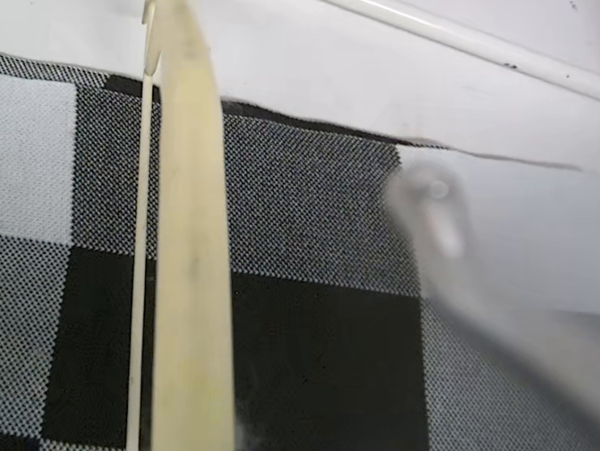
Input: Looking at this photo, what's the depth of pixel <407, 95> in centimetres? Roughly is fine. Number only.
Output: 34
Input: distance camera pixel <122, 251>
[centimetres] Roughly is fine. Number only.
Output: 24
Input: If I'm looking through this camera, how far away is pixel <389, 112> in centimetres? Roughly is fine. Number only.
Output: 33
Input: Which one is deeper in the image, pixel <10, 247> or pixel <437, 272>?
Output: pixel <437, 272>
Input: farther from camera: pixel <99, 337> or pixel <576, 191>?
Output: pixel <576, 191>
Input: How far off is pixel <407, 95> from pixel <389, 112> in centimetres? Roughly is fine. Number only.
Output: 2
